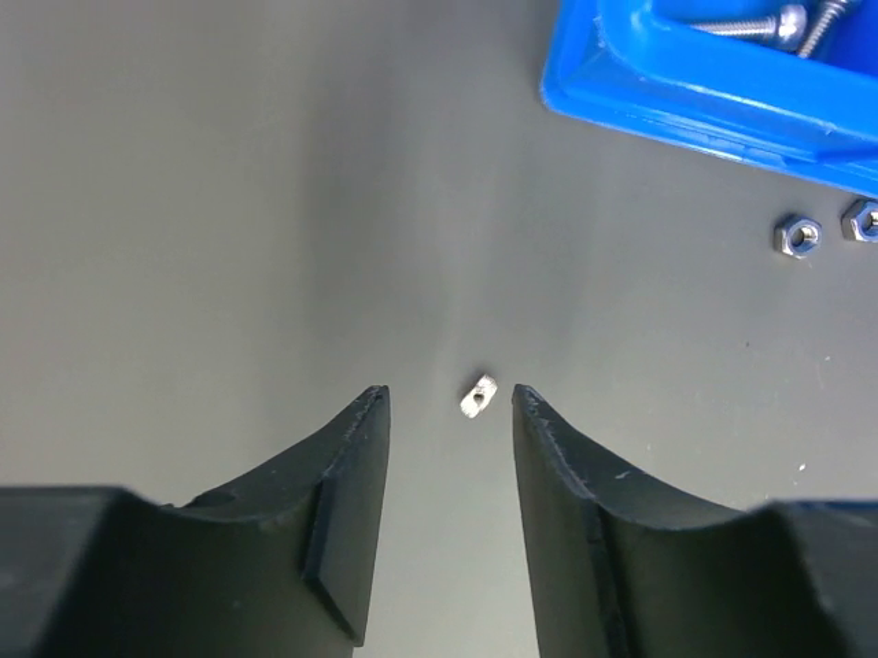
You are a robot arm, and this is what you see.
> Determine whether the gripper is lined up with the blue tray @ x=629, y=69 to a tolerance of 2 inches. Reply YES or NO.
NO
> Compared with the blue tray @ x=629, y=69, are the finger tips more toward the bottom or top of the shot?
bottom
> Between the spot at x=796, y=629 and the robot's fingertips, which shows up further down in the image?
the spot at x=796, y=629
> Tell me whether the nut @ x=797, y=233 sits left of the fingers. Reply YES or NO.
NO
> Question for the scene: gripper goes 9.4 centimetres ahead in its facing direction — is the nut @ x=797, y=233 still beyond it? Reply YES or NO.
NO
